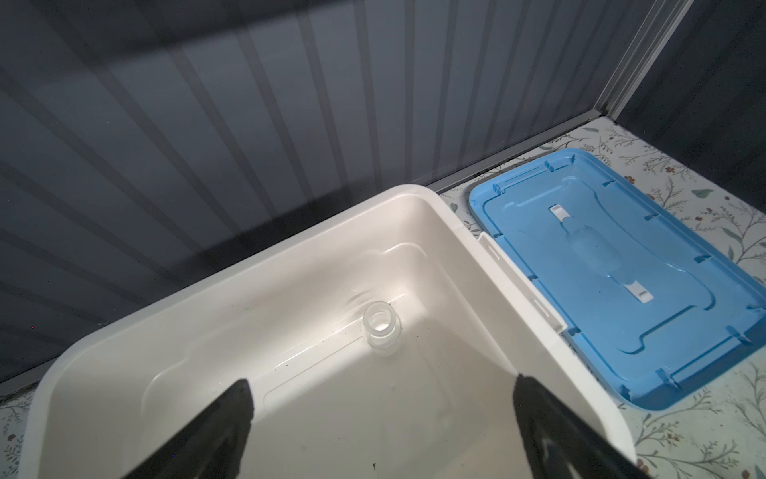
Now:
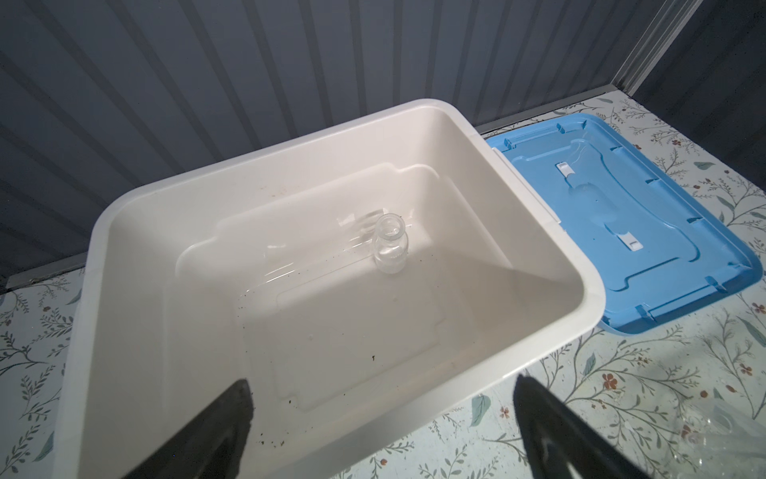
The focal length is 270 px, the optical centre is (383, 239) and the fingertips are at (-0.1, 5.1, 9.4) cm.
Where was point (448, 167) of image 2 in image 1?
[434, 250]
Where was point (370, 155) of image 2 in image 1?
[349, 247]
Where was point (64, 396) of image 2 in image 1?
out of view
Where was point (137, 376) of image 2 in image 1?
out of view
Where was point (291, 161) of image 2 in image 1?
[261, 273]
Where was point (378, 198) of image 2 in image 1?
[365, 277]
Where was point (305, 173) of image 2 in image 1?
[278, 282]
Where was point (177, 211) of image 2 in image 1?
[136, 348]
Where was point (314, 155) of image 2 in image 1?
[287, 262]
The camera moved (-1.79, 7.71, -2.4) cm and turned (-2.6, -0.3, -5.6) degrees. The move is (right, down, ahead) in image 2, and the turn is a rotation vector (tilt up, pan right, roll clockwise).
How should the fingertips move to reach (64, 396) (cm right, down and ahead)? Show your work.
Match in image 1: out of view, so can't triangulate
Depth: about 15.2 cm
Right of the camera: about -18.1 cm
Down from the camera: about 8.3 cm
From the fingertips = (right, down, depth) - fingertips = (-18.1, 8.3, 15.2) - (-0.1, 5.1, 9.4) = (-18.0, 3.2, 5.8) cm
Would the fingertips close on that exact spot? no
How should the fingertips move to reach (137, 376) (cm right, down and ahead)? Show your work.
Match in image 1: out of view, so can't triangulate
Depth: about 18.4 cm
Right of the camera: about -16.9 cm
Down from the camera: about 8.7 cm
From the fingertips = (right, down, depth) - fingertips = (-16.9, 8.7, 18.4) - (-0.1, 5.1, 9.4) = (-16.8, 3.6, 9.0) cm
Would the fingertips close on that exact spot? no
